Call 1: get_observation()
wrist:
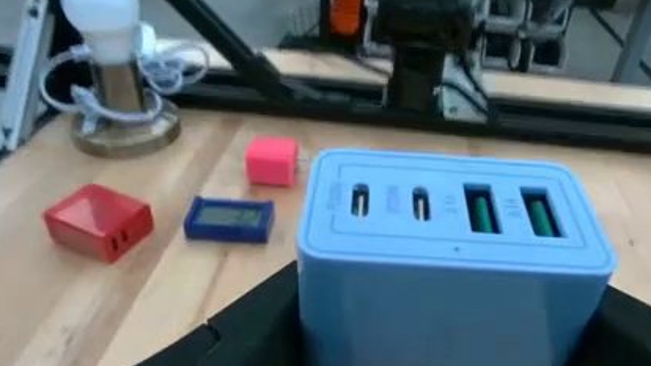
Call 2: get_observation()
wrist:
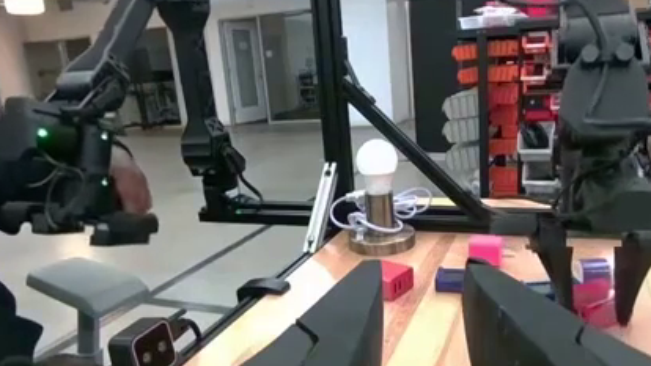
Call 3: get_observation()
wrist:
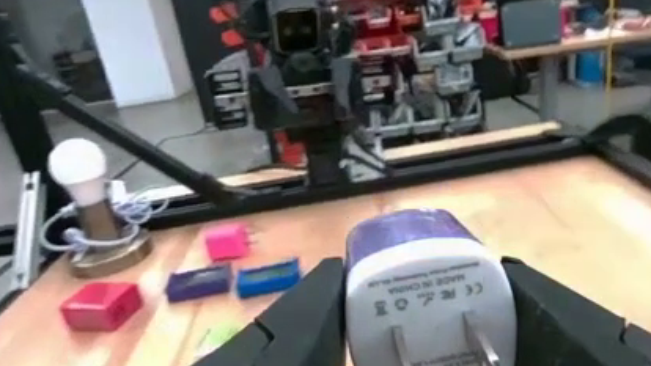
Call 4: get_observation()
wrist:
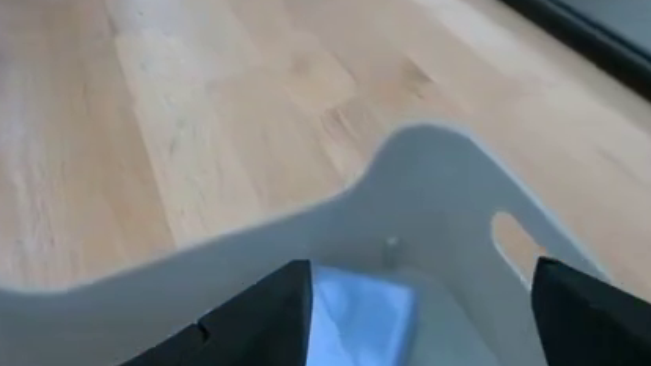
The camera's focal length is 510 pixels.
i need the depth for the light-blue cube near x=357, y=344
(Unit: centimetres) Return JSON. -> {"value_cm": 17.9}
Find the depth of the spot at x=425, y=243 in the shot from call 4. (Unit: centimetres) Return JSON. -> {"value_cm": 22.1}
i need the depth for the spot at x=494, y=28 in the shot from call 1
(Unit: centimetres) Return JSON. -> {"value_cm": 198.6}
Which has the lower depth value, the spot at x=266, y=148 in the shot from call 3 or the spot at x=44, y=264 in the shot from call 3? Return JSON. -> {"value": "spot at x=44, y=264 in the shot from call 3"}
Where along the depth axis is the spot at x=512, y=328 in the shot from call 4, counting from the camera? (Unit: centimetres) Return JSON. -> {"value_cm": 18.3}
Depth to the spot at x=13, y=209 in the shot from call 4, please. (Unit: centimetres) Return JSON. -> {"value_cm": 28.6}
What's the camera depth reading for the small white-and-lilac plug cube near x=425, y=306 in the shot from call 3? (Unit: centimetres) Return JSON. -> {"value_cm": 8.5}
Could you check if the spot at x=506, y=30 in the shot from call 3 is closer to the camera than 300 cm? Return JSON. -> {"value": true}
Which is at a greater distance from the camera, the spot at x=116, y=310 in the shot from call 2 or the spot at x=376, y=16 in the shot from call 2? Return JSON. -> {"value": "spot at x=376, y=16 in the shot from call 2"}
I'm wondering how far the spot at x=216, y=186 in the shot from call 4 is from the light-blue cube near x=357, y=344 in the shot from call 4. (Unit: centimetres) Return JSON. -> {"value_cm": 14.1}
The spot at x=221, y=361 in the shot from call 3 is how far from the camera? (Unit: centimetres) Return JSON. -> {"value_cm": 6.4}
